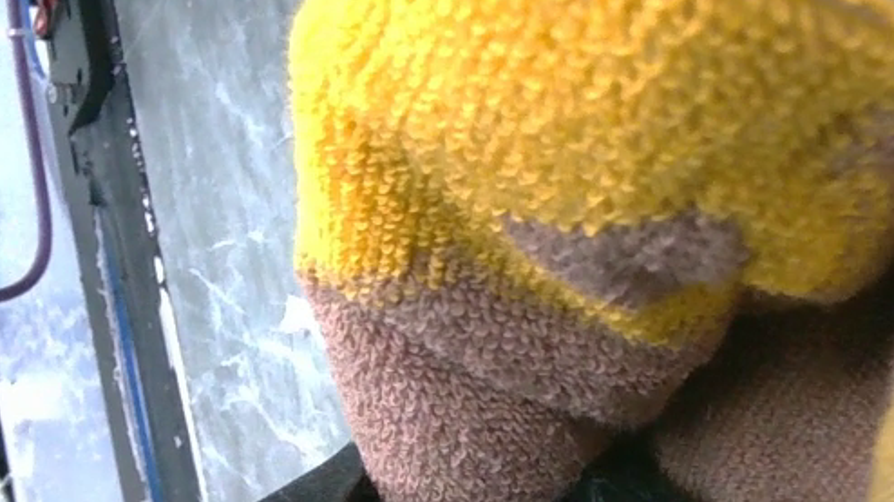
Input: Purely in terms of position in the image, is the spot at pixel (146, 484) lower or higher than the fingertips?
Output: Lower.
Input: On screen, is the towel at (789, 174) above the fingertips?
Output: Yes.
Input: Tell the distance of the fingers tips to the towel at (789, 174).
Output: 0.09 metres.
